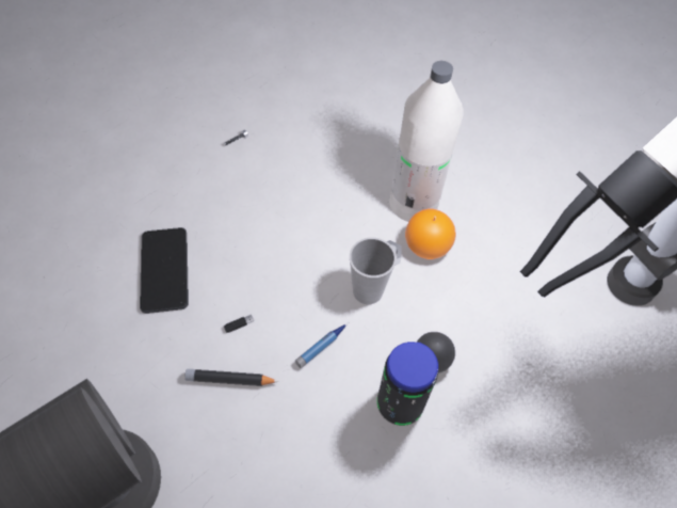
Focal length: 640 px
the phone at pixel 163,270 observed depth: 1053 millimetres
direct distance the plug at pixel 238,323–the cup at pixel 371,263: 232 millimetres
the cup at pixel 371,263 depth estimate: 1028 millimetres
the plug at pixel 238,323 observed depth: 1006 millimetres
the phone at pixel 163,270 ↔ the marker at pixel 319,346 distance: 291 millimetres
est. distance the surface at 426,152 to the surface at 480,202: 230 millimetres
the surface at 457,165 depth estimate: 1201 millimetres
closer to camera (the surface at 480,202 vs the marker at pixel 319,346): The marker at pixel 319,346
